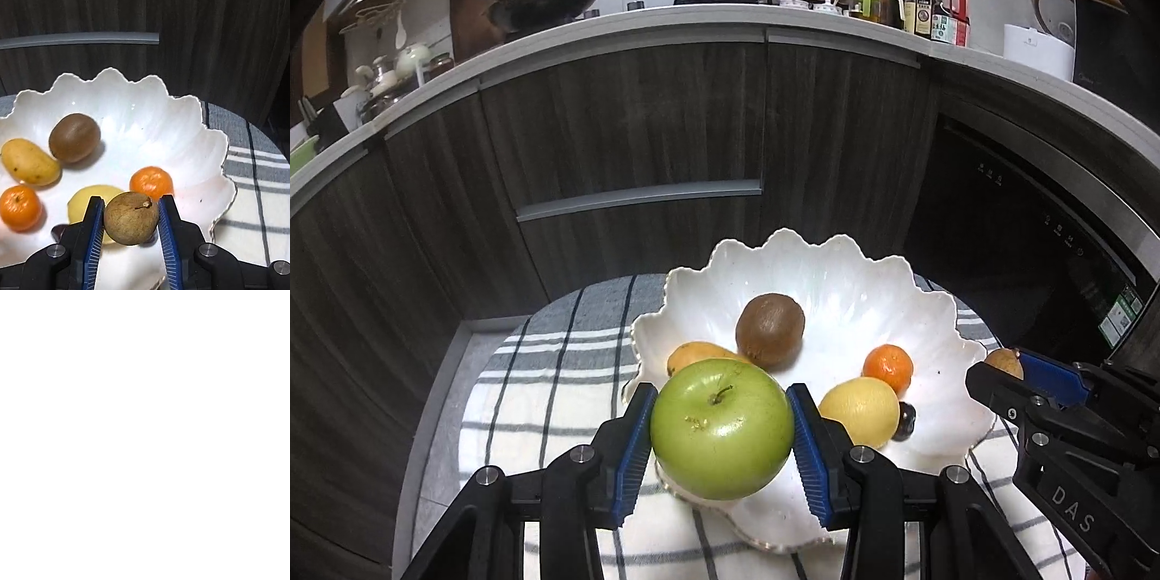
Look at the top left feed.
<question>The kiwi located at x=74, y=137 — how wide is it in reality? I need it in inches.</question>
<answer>I'd put it at 2.5in.</answer>
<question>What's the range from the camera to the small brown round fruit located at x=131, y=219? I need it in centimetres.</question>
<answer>The camera is 10.8cm from the small brown round fruit located at x=131, y=219.</answer>
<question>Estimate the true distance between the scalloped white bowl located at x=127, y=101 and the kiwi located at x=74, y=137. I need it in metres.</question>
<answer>I get 0.091m.</answer>
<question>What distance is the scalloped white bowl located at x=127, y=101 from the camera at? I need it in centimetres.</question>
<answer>Its depth is about 32.7cm.</answer>
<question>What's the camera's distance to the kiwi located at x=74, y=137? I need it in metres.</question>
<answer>It's 0.276m away.</answer>
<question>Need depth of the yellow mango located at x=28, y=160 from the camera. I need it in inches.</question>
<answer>About 10.4in from the camera.</answer>
